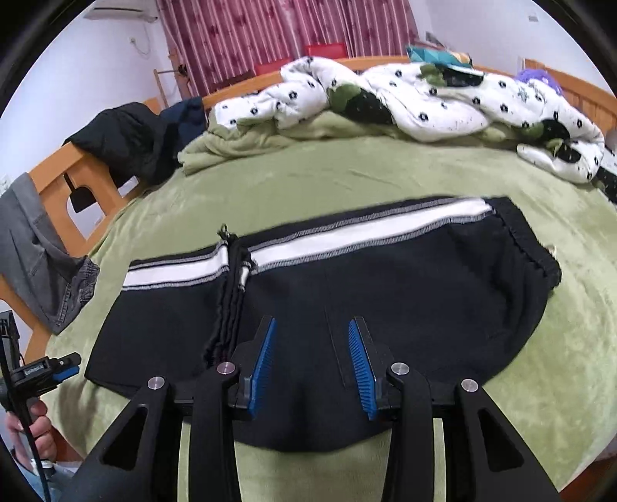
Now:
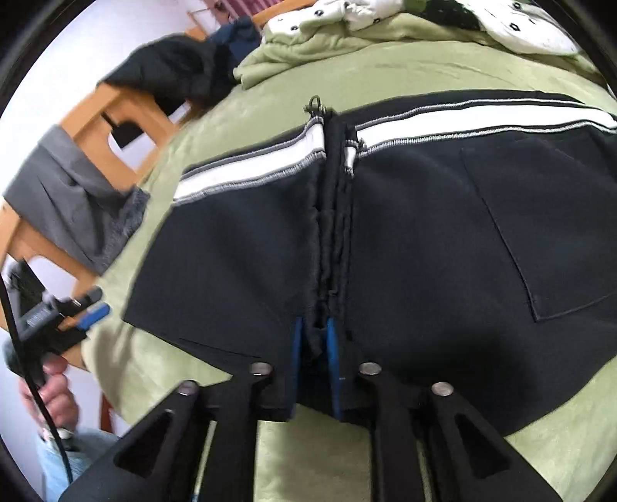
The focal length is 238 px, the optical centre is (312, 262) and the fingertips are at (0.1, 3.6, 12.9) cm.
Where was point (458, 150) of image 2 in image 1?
[323, 267]
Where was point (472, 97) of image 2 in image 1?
[343, 218]
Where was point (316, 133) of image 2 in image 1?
[223, 252]
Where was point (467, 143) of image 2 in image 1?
[331, 261]
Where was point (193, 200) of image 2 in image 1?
[138, 291]
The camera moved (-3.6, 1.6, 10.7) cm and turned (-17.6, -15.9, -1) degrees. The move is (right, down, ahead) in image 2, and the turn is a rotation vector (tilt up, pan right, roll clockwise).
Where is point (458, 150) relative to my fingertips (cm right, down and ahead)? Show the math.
In image 1: (323, 267)
Lens distortion: too large to triangulate
Estimated depth ~ 14.8 cm
Right of the camera ~ 11.6 cm
Down from the camera ~ -8.9 cm
From the fingertips = (right, down, depth) - fingertips = (11.6, -8.9, 14.8) - (0.1, 3.6, 12.9) = (11.5, -12.5, 1.9) cm
Between the fingers? no
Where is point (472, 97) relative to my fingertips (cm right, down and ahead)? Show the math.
In image 1: (343, 218)
Lens distortion: too large to triangulate
Estimated depth ~ 15.4 cm
Right of the camera ~ 16.1 cm
Down from the camera ~ -16.6 cm
From the fingertips = (right, down, depth) - fingertips = (16.1, -16.6, 15.4) - (0.1, 3.6, 12.9) = (16.0, -20.2, 2.5) cm
Between the fingers? no
